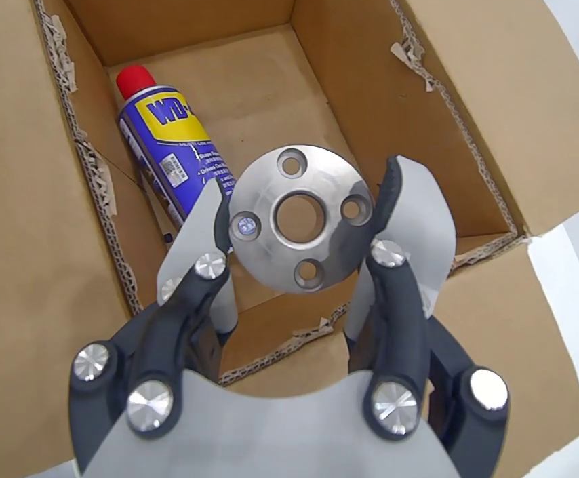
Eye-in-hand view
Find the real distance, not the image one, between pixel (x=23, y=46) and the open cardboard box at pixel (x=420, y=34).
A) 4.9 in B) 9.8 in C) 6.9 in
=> B
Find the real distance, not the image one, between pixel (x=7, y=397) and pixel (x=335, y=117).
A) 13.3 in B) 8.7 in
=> A
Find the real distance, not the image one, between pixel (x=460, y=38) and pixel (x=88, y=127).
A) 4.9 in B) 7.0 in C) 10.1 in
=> C
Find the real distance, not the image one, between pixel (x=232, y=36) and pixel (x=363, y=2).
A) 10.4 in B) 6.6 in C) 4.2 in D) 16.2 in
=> B
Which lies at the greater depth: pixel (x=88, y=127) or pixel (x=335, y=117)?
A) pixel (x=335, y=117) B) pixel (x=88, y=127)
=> A
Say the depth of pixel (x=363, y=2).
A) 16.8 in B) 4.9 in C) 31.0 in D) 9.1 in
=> D
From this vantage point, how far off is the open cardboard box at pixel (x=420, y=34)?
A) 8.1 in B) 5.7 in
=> A
